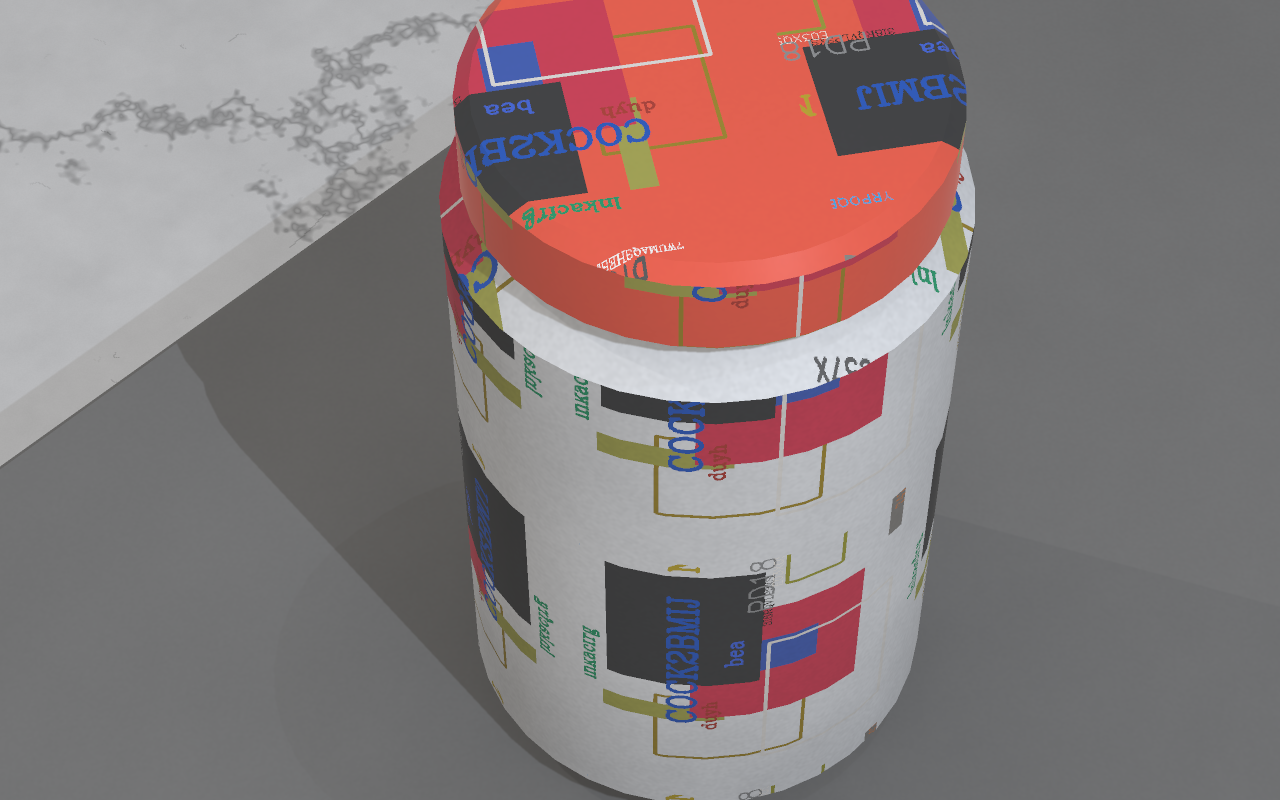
The Euclidean distance from the point at (53, 26) to the jar near (703, 372) measures 1368 millimetres.
The point at (136, 348) and the point at (806, 392) are 1186 millimetres apart.
Out of the point at (136, 348) and the jar near (703, 372), the one further from the camera is the point at (136, 348).
The front-to-back separation from the point at (806, 392) back to the point at (1045, 658) is 96 millimetres.
The distance from the camera to the point at (958, 353) comes out to 464 millimetres.
From the viewpoint of this photo, the point at (658, 334) is 324 millimetres away.
The distance from the camera to the point at (1141, 501) comes out to 445 millimetres.
Measured from the camera, the point at (53, 26) is 1632 millimetres away.
